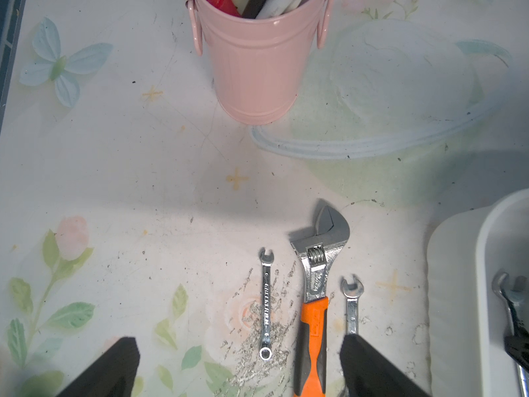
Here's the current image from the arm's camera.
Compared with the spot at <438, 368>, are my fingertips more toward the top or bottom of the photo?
top
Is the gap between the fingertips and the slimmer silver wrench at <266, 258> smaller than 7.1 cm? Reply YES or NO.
NO
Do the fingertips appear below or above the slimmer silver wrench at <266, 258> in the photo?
below
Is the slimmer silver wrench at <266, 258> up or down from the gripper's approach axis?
down
